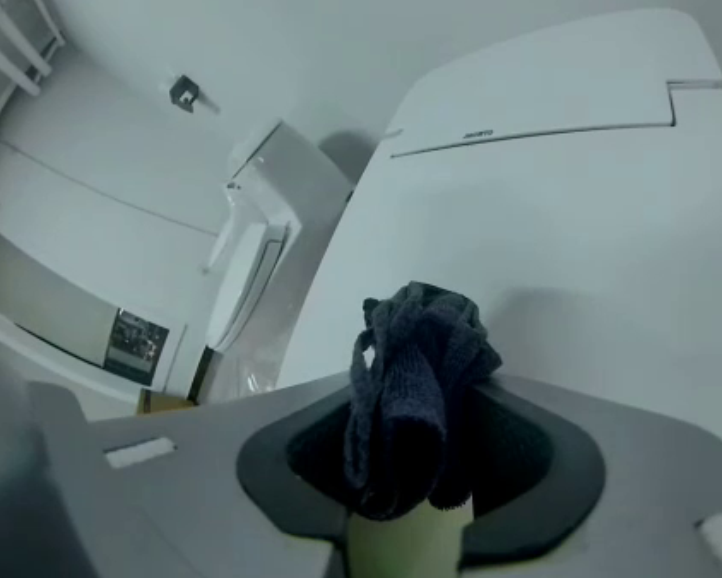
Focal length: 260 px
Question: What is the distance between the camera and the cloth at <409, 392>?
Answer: About 8.2 centimeters from the camera.

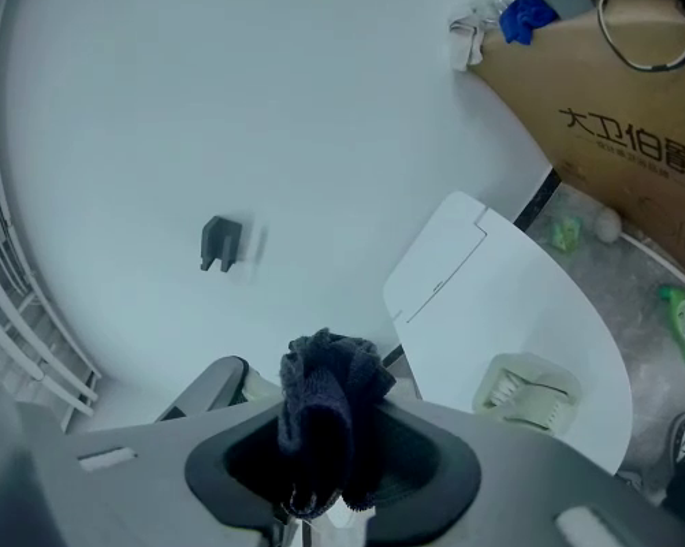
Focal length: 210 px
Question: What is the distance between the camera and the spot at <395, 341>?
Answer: About 112.7 centimeters from the camera.

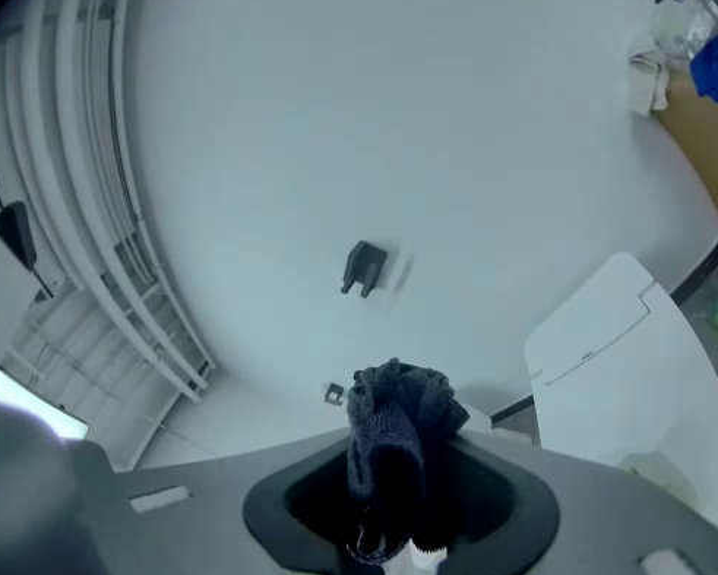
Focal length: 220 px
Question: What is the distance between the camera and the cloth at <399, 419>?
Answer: About 7.9 centimeters from the camera.

